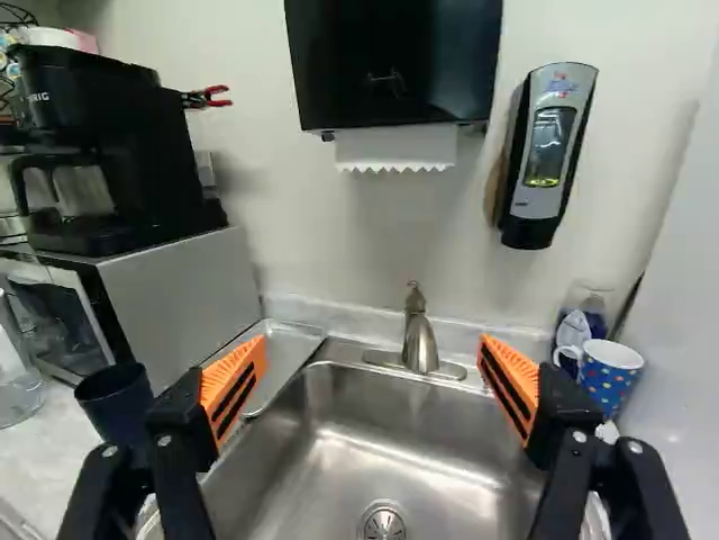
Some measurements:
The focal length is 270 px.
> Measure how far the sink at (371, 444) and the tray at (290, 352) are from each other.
Best guess: 12.0 inches.
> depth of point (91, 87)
Somewhere near 16.5 inches.
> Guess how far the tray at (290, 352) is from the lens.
That's 27.3 inches.
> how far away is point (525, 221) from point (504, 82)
Best guess: 10.2 inches.
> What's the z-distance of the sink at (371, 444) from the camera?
I'd say 26.3 inches.
